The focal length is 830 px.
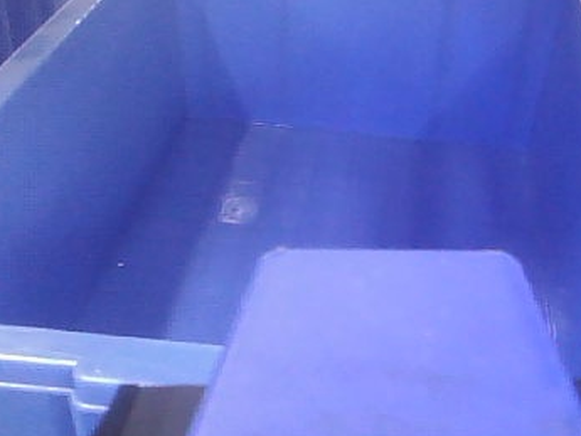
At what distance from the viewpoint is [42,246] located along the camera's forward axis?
49.7 centimetres

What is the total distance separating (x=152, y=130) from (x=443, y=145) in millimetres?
249

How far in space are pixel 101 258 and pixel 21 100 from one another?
0.489ft

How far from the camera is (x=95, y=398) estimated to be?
309 millimetres

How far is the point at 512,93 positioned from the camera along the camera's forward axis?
700mm

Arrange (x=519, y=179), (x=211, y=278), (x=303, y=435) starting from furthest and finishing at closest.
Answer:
(x=519, y=179) > (x=211, y=278) > (x=303, y=435)

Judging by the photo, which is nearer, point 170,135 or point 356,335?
point 356,335

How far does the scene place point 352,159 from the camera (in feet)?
2.335

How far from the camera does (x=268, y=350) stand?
9.0 cm

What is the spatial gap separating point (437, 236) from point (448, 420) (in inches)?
21.90

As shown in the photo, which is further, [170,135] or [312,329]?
[170,135]

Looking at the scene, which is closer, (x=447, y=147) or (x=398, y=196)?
(x=398, y=196)

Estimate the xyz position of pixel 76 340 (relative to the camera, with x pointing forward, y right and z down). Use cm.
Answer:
(31.7, -7.7, 4.5)

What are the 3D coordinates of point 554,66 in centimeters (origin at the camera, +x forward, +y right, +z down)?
(64.4, 20.9, -12.1)

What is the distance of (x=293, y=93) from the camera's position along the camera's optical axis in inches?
29.02

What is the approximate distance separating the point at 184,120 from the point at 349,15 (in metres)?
0.171

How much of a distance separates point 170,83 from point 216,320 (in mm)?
240

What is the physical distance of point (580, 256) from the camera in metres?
0.494

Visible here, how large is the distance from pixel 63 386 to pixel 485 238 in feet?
1.275

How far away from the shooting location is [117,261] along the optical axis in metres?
0.593

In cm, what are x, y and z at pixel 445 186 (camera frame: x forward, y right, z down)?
(68.1, 12.8, -2.7)

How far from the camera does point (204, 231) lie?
2.060ft

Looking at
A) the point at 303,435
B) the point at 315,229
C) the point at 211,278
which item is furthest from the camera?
the point at 315,229
